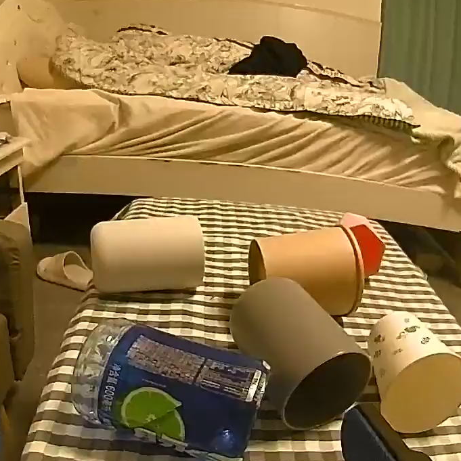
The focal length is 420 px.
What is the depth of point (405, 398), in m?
0.245
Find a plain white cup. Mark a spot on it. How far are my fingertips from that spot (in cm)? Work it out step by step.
Where the fingertips would meet: at (168, 396), depth: about 13.1 cm
Plain white cup: at (148, 254), depth: about 37.1 cm
Ahead = object depth - fingertip depth = 37.1 - 13.1 = 24.0 cm
Right of the fingertips: about -1.8 cm
Down from the fingertips: about -6.4 cm
Total distance = sqrt(ahead^2 + right^2 + down^2) = sqrt(24.0^2 + (-1.8)^2 + (-6.4)^2) = 24.9 cm
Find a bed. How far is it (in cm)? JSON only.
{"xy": [239, 129], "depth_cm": 126.2}
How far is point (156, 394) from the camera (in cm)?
22.2
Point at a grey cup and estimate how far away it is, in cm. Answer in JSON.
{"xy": [297, 359], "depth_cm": 24.2}
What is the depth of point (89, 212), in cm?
167.8
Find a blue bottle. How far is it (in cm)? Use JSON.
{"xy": [172, 397], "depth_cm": 21.9}
